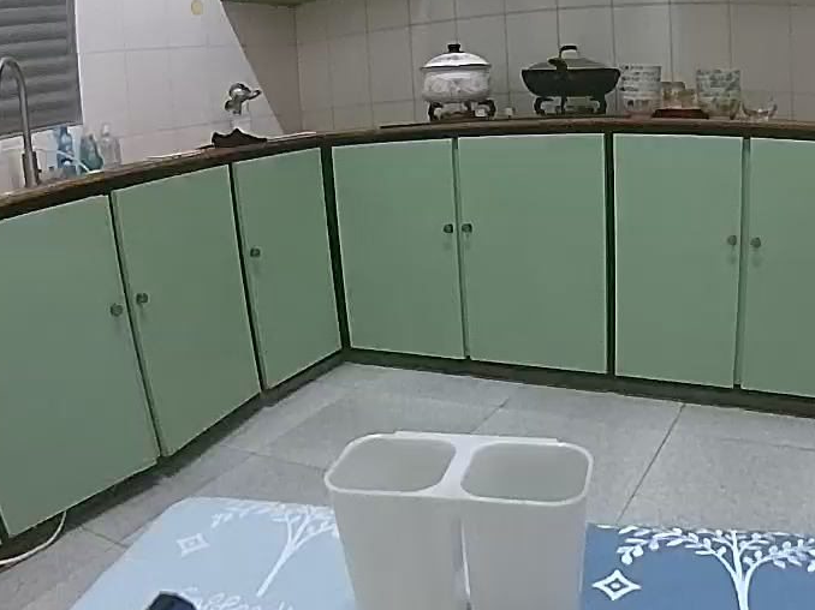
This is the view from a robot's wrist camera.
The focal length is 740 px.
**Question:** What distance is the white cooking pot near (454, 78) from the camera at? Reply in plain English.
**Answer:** The z-distance from the camera to the white cooking pot near (454, 78) is 219.6cm.

